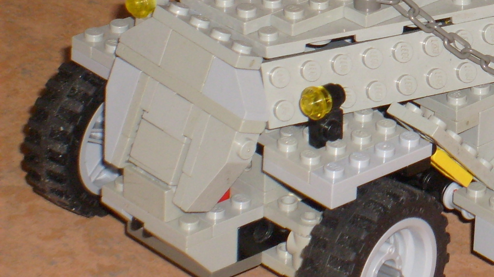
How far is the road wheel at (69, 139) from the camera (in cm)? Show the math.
Edges: (67, 61), (76, 214)
Real size ≈ 3.9 cm
Size in pixels = √((76 - 67)² + (214 - 61)²) = 153 px
Focal length ≈ 3350 px
Distance from the camera = focal length × real size / size in pixels = 3350 × 3.9 / 153 = 85.4 cm
